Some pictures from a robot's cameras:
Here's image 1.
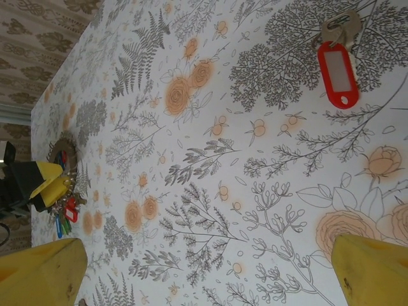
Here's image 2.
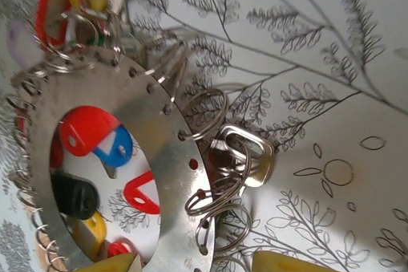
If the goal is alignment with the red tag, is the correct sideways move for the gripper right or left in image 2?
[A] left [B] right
A
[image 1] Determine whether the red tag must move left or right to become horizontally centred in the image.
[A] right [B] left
B
